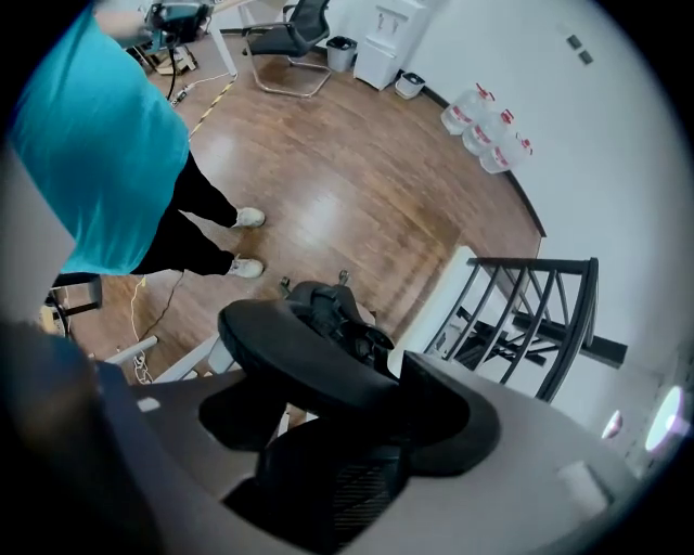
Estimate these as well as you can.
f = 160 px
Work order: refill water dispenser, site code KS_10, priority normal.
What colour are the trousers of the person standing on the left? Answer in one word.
Black
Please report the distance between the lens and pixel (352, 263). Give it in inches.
41.3
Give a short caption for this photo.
Fisheye view of an office room
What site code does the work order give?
The site code in the work order is KS_10.
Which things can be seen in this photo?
There is a person standing, office chairs, large clear bottles, a water dispenser, bins, a black metal rack and a wooden floor.
